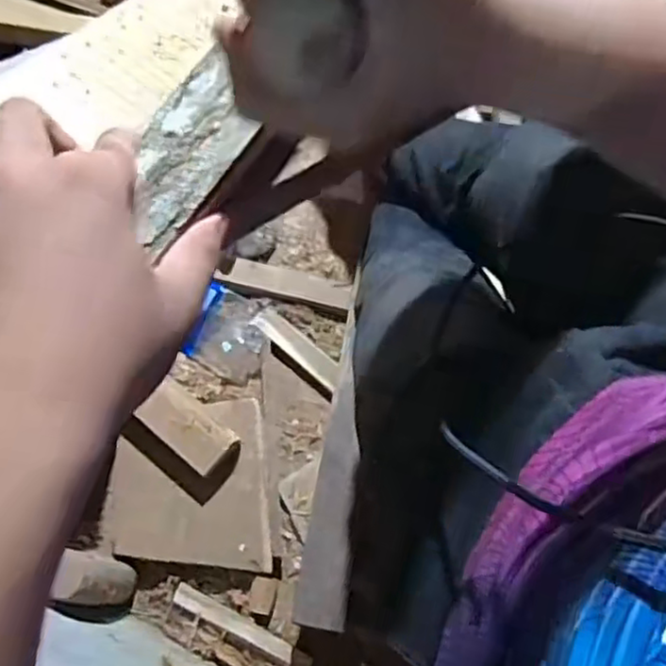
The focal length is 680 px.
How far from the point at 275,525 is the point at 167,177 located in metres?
0.783

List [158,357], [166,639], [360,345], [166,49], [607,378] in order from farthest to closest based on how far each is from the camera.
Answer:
1. [166,639]
2. [360,345]
3. [607,378]
4. [166,49]
5. [158,357]

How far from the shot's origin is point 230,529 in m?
0.961

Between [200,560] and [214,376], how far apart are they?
0.282 meters

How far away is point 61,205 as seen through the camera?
0.214m

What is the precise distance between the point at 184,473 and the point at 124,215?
0.771m

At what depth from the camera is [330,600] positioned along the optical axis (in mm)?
854

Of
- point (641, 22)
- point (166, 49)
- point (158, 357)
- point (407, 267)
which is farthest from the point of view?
point (407, 267)

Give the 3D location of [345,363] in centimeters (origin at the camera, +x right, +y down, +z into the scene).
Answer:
(1.8, 4.6, 99.5)

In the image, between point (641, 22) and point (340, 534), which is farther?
point (340, 534)

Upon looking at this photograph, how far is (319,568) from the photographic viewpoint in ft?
2.877

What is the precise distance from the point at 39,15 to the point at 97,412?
4.037 feet

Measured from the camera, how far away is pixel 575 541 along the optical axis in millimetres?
360

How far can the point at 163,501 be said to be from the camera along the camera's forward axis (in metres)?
0.957

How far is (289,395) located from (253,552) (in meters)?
0.243

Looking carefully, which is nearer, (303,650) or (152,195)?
(152,195)

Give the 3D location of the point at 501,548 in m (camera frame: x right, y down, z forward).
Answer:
(0.099, 0.127, 0.401)

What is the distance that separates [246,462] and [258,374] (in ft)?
0.481

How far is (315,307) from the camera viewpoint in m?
1.099

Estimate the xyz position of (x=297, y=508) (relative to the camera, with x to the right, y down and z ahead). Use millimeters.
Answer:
(-53, 259, 988)

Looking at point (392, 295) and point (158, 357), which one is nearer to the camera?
point (158, 357)

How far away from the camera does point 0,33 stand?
109.8 cm

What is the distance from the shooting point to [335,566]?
0.885 metres
